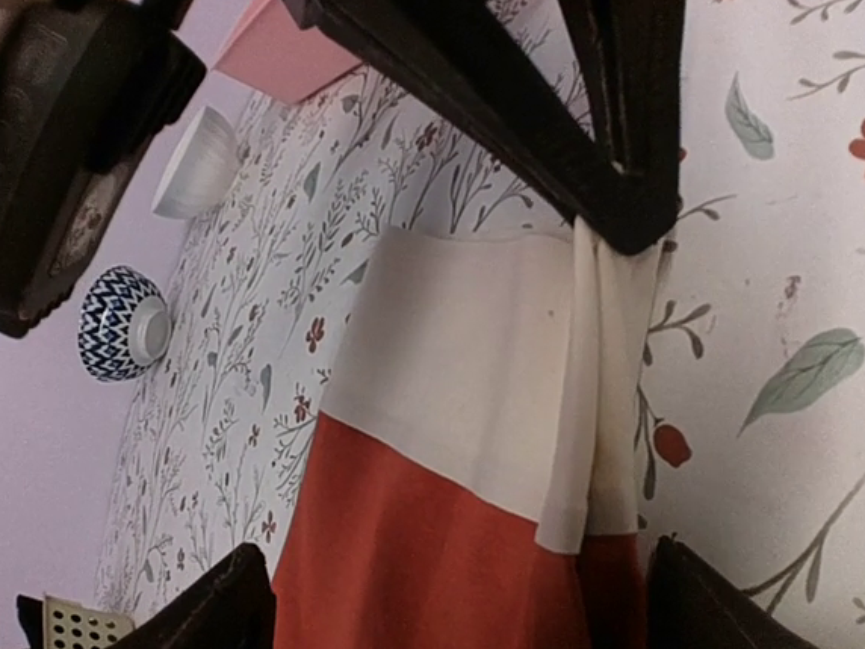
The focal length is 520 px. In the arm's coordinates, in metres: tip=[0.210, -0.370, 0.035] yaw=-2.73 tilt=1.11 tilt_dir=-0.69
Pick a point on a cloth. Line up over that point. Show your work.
Cloth: at (458, 549)
Going straight down, the gripper lands at: (529, 573)
Offset right in the image ≈ -0.022 m
Offset up in the image ≈ 0.006 m
Image right, in the arm's axes = (cos(yaw), sin(yaw)) = (cos(-2.73), sin(-2.73)) = (-0.916, -0.400)
Image up, in the arm's axes = (-sin(yaw), cos(yaw)) = (0.400, -0.916)
Move = offset right × image right + offset up × image up = -0.022 × (-0.916, -0.400) + 0.006 × (0.400, -0.916) = (0.023, 0.003) m
Goal = tip + move = (0.210, -0.370) + (0.023, 0.003) = (0.233, -0.367) m
Distance to move = √(0.023² + 0.003²) = 0.023 m
Lined up to begin with (within 0.02 m)? 0.023 ≥ 0.02, so no
